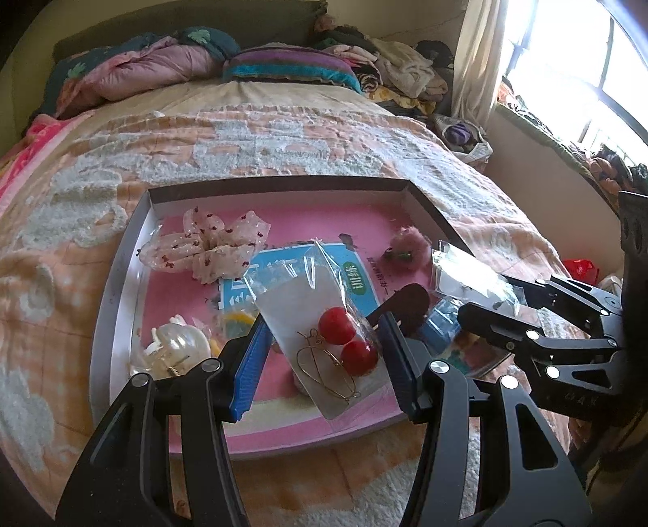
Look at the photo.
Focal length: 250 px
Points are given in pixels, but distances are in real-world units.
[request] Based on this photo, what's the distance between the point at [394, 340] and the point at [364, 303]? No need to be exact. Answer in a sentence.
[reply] Taking depth into account, the point at [394, 340] and the point at [364, 303] are 0.10 m apart.
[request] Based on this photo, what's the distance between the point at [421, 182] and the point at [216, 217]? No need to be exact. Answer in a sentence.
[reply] Taking depth into account, the point at [421, 182] and the point at [216, 217] are 0.32 m apart.
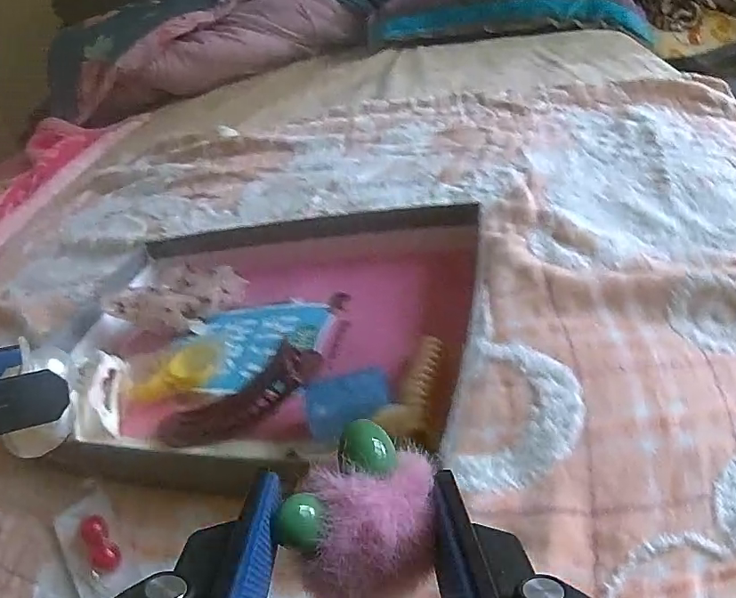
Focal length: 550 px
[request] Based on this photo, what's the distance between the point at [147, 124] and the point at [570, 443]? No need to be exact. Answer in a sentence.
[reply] Taking depth into account, the point at [147, 124] and the point at [570, 443] are 1.26 m apart.
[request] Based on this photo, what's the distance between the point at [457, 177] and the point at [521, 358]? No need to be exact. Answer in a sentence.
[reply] Taking depth into account, the point at [457, 177] and the point at [521, 358] are 0.27 m apart.
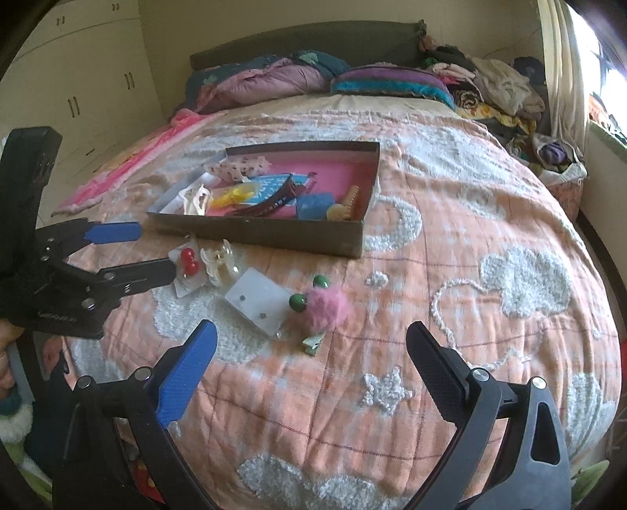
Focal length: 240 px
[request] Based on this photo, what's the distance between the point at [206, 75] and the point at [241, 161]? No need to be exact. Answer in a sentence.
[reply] Taking depth into account, the point at [206, 75] and the point at [241, 161] are 1.25 m apart.
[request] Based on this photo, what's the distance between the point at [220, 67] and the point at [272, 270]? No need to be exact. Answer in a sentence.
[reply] Taking depth into account, the point at [220, 67] and the point at [272, 270] are 1.58 m apart.
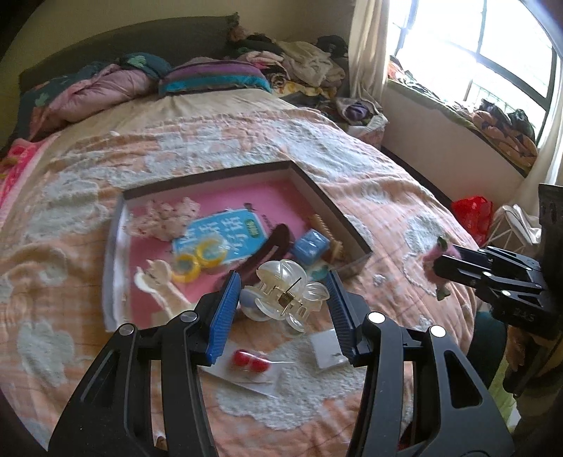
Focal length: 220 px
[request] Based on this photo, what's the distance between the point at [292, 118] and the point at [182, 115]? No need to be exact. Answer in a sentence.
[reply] Taking depth into account, the point at [292, 118] and the point at [182, 115] are 0.39 m apart.
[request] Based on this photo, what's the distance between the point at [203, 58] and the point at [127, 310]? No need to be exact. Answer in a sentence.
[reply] Taking depth into account, the point at [203, 58] and the point at [127, 310] are 1.57 m apart.
